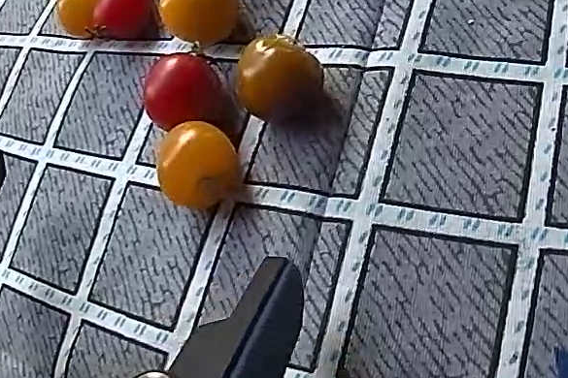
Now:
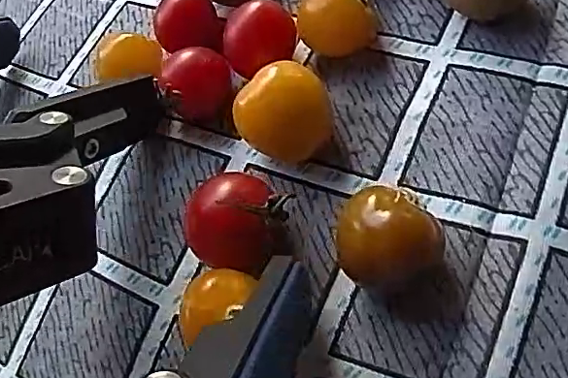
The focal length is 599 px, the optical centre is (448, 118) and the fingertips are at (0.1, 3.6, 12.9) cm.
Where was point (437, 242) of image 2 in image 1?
[317, 74]
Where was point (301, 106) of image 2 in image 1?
out of view
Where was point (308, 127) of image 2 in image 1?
[219, 14]
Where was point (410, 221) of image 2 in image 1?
[291, 56]
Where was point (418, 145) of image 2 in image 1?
[307, 14]
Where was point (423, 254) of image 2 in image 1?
[306, 83]
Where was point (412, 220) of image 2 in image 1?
[292, 55]
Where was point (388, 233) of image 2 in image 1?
[275, 68]
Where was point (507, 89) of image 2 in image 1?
out of view
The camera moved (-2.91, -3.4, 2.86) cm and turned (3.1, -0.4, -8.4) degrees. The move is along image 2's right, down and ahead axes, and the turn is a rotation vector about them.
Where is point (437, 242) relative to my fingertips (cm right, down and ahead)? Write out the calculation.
Match in image 1: (317, 74)
Lens distortion: small
With the camera's turn undone = (317, 74) rotated by (-3.1, 0.4, 8.4) degrees = (327, 88)
Disparity in y = 88 - 242 = -154 px
Pixels from centre = 88 - 118 = -30 px
Depth = (focal length * move down - pixels from centre * move ahead) / disparity = (599 * (-3.4) - (-30) * 2.86) / (-154) = (-2036.6 - (-85.8)) / (-154) = -1950.8 / (-154) = 12.7 cm
Right of the camera = (x - centre x) * depth / focal length = (437 - 448) * 12.7 / 599 = -0.2 cm
Down from the camera = (y - centre y) * depth / focal length = (242 - 118) * 12.7 / 599 = 2.6 cm
From the fingertips = (right, down, depth) - fingertips = (-0.2, 2.6, 12.7) - (0.1, 3.6, 12.9) = (-0.3, -1.0, -0.2) cm
Between the fingers? yes
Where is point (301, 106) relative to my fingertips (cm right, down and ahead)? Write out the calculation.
Match in image 1: out of view, so can't triangulate
Estimated depth: about 13.4 cm
Right of the camera = (x - centre x) * depth / focal length = (301 - 448) * 13.4 / 599 = -3.3 cm
Down from the camera = (y - centre y) * depth / focal length = (106 - 118) * 13.4 / 599 = -0.3 cm
From the fingertips = (right, down, depth) - fingertips = (-3.3, -0.3, 13.4) - (0.1, 3.6, 12.9) = (-3.4, -3.9, 0.5) cm
Between the fingers? no
